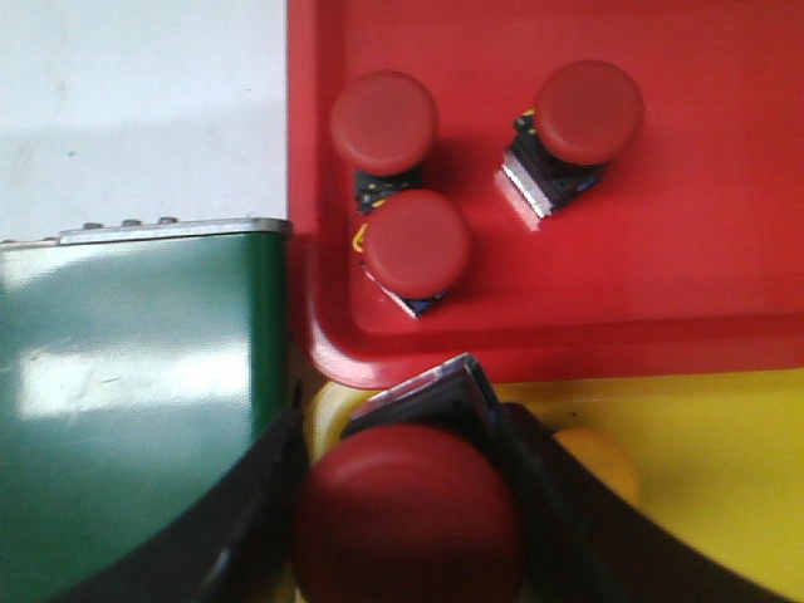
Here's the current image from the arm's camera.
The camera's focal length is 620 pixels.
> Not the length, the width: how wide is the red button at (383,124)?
I'd put it at 0.037 m.
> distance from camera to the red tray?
It's about 0.283 m away.
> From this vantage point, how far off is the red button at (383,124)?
About 0.218 m.
